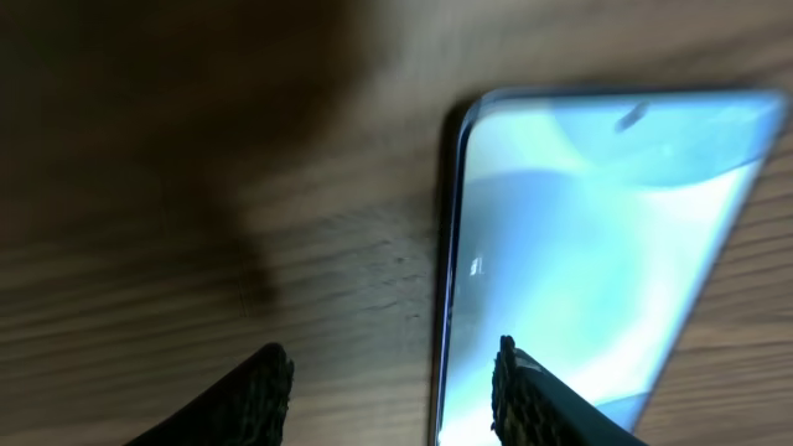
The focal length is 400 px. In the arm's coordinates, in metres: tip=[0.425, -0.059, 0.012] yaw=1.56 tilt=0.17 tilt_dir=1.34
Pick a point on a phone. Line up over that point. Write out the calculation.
Phone: pixel (601, 177)
Going straight down, the gripper lands at: (383, 316)
Gap right in the image ≈ 0.052 m
Gap up in the image ≈ 0.040 m
Image right, in the arm's axes = (cos(yaw), sin(yaw)) = (cos(1.56), sin(1.56)) = (0.011, 1.000)
Image up, in the arm's axes = (-sin(yaw), cos(yaw)) = (-1.000, 0.011)
Move = gap right · image right + gap up · image up = 0.052 · (0.011, 1.000) + 0.040 · (-1.000, 0.011) = (-0.039, 0.052) m
Goal = tip + move = (0.425, -0.059) + (-0.039, 0.052) = (0.386, -0.007) m
Distance to move = √((-0.039)² + 0.052²) = 0.065 m
Lined up to begin with (within 0.02 m)? 0.065 ≥ 0.02, so no
